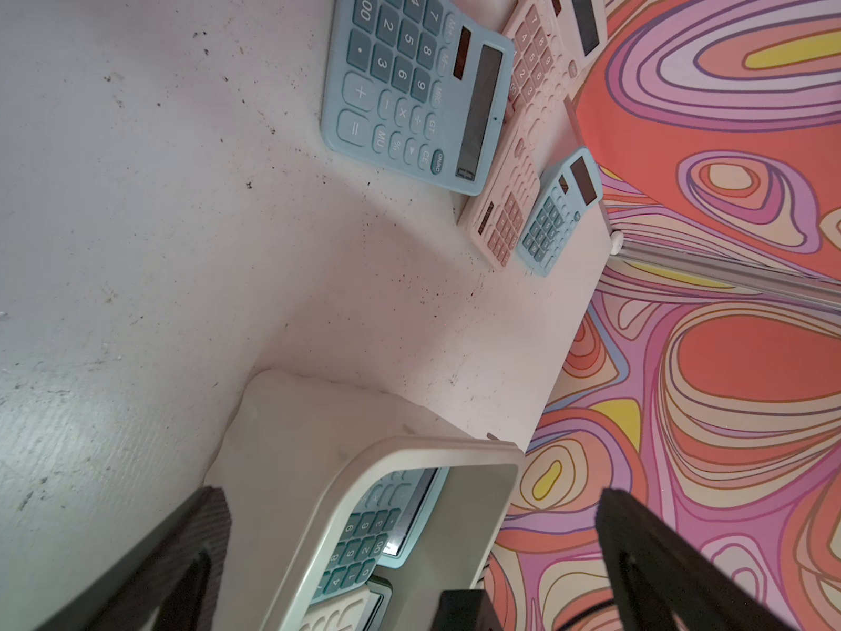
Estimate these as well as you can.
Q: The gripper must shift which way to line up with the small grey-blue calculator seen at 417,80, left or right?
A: Left
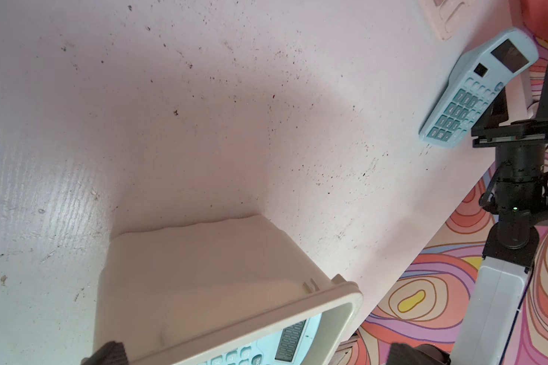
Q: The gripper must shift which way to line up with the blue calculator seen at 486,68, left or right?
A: Right
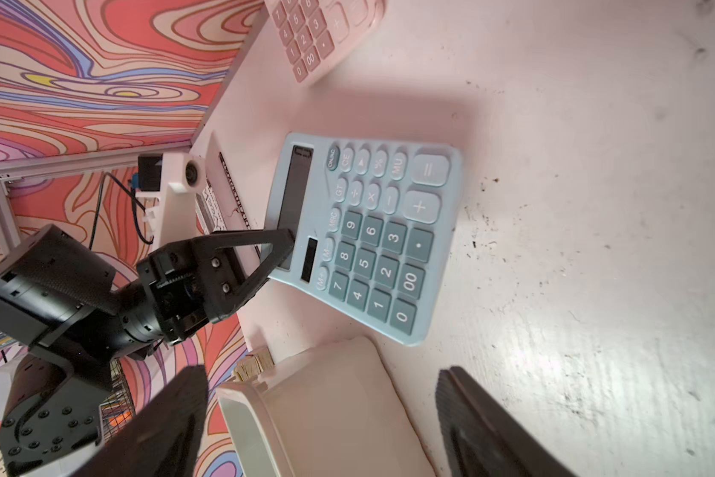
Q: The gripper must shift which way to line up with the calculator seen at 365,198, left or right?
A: Right
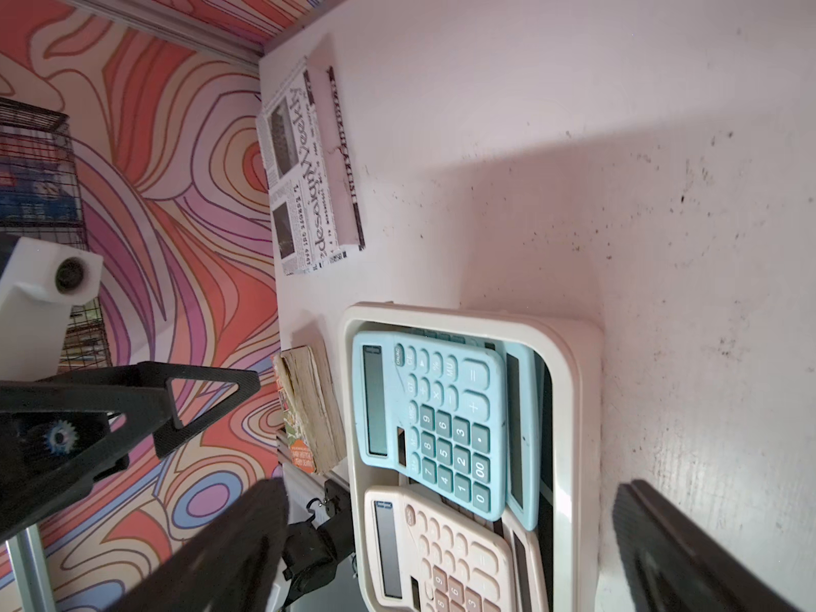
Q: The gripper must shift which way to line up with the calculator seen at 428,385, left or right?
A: Left
